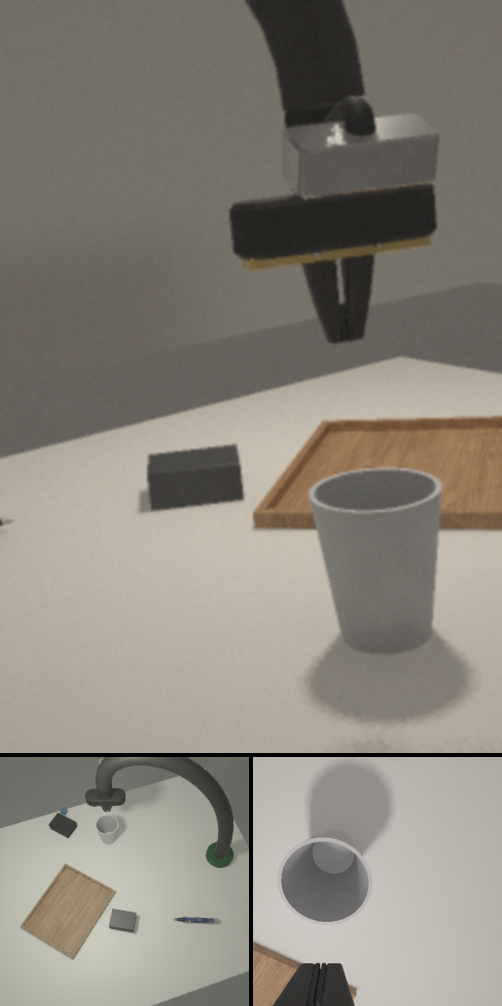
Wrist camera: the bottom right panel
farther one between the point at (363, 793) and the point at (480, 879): The point at (480, 879)
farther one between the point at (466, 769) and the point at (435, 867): The point at (435, 867)
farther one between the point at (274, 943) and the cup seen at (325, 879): The point at (274, 943)
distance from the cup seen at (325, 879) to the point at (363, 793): 9.7 cm
